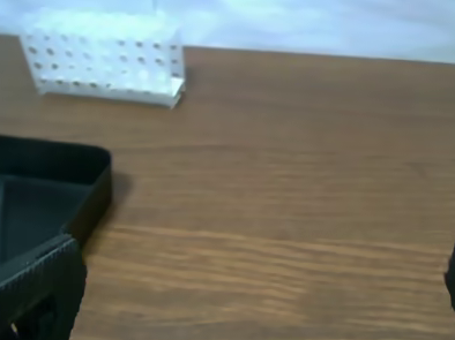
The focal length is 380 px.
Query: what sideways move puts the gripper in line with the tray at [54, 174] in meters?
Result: Roughly 0.205 m to the left for the tray.
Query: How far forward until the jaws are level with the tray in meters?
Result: About 0.188 m, forward only.
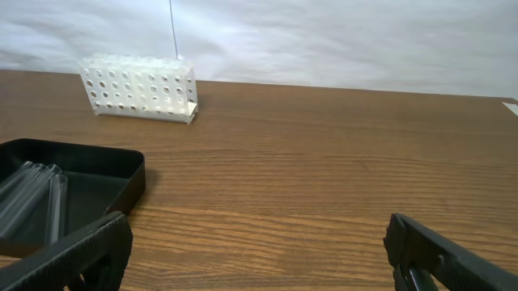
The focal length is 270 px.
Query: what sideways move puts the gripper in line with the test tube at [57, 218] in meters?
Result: Roughly 0.226 m to the left for the test tube at [57, 218].
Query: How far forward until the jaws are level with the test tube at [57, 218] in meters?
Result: About 0.111 m, forward only.
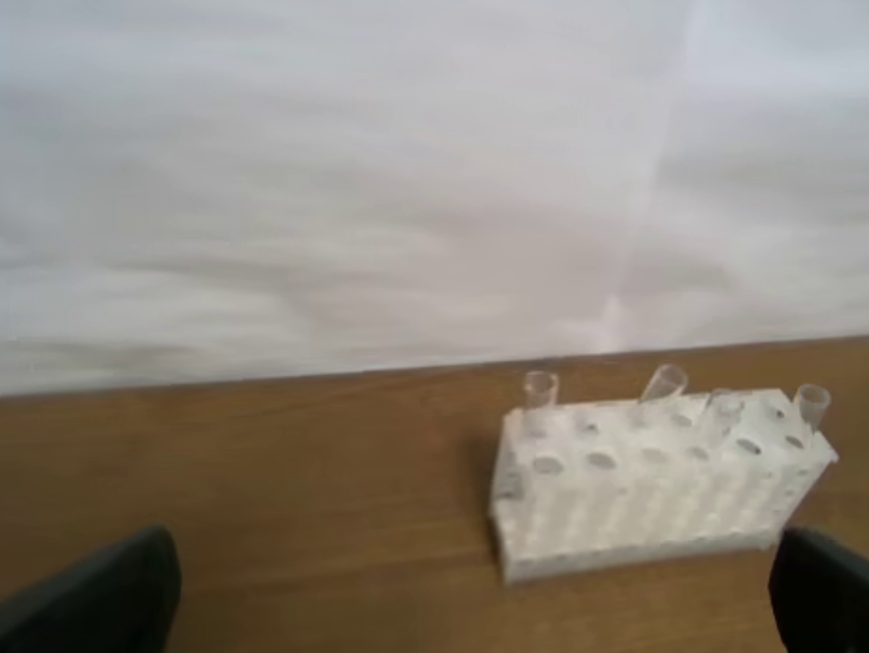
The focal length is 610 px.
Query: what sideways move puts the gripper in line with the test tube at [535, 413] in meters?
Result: Roughly 0.029 m to the right for the test tube at [535, 413].
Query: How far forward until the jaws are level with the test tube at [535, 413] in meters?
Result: About 0.218 m, forward only.
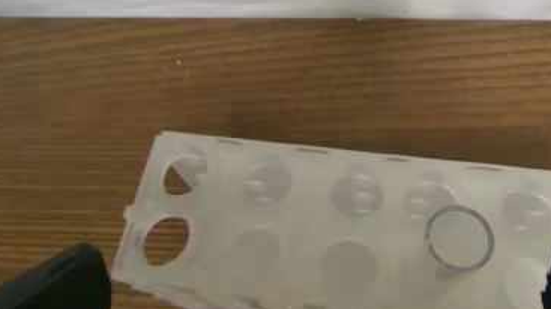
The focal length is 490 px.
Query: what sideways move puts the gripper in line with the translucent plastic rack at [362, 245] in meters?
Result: Roughly 0.008 m to the right for the translucent plastic rack.
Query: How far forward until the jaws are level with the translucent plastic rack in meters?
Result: About 0.046 m, forward only.
